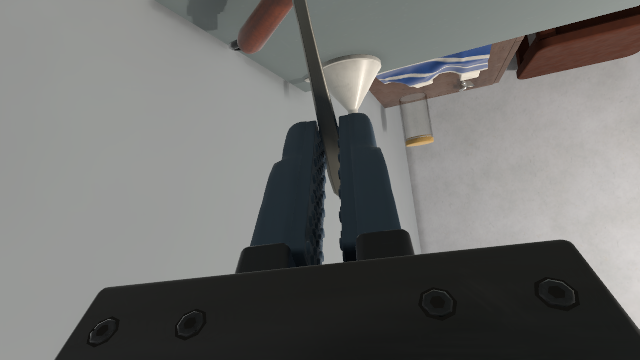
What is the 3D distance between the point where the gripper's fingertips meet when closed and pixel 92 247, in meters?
0.161

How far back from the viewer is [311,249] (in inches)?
2.82

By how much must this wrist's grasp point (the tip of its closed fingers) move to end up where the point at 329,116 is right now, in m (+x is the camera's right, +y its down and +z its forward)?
(-0.001, -0.007, -0.008)

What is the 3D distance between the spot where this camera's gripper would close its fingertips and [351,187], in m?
0.043

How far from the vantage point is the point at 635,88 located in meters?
1.587

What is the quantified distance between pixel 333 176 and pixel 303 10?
0.059m

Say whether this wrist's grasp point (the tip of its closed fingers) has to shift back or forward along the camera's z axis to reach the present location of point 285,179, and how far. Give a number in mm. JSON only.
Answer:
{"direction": "back", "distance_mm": 33}

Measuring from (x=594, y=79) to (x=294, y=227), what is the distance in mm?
2139

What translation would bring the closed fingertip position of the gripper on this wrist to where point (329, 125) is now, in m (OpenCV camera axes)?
(-0.001, -0.004, -0.006)

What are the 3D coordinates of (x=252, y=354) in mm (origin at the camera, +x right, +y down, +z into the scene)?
(-9, 23, 43)

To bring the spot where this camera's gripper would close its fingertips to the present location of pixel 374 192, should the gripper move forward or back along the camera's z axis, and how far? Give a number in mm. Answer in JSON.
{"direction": "back", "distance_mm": 44}

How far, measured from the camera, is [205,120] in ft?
0.985

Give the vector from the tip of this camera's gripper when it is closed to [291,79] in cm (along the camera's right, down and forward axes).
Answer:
(-4.4, -12.6, 34.4)

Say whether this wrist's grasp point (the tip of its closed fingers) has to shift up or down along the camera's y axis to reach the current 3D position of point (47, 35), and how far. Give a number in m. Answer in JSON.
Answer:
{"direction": "up", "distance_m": 0.066}

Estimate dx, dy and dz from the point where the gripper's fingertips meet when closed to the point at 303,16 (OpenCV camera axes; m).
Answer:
(-0.009, -0.031, -0.027)

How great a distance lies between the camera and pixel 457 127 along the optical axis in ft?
6.118

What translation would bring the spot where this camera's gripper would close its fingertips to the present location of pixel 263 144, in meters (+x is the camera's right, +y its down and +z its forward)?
(-0.071, -0.027, 0.272)

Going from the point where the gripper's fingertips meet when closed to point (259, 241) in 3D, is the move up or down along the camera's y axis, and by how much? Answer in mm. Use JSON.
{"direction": "down", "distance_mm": 28}

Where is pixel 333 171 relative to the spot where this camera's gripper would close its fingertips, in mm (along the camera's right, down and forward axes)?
(1, 11, 6)
